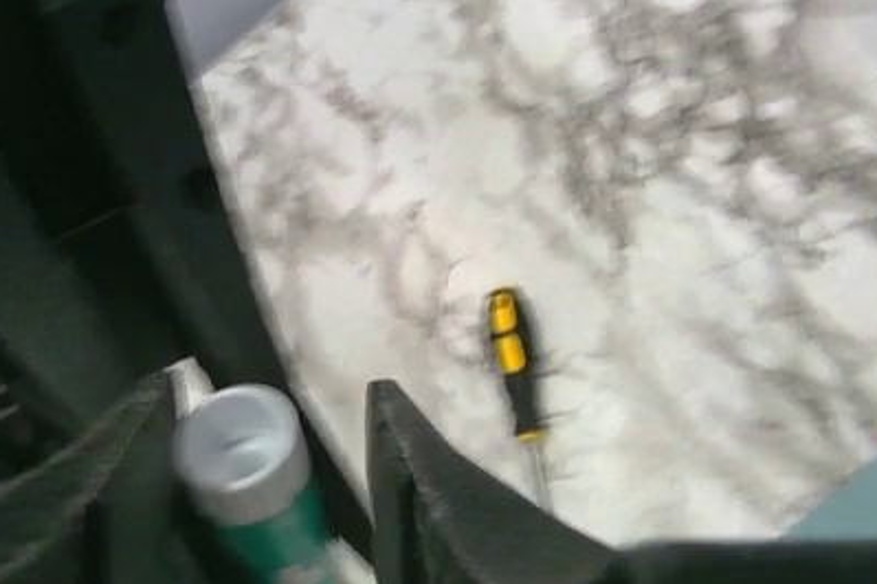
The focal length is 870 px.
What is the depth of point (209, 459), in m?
0.137
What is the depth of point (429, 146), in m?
0.563
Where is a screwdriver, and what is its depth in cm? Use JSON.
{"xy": [515, 350], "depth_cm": 44.8}
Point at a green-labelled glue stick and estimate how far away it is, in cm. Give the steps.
Position in the image: (242, 455)
Edges: (218, 533), (320, 506)
Apparent size = √((320 − 218)² + (533 − 506)²) = 106 px
Physical size ≈ 1.8 cm
Depth = focal length × physical size / apparent size = 870 × 1.8 / 106 = 14.8 cm
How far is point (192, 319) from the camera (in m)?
0.158
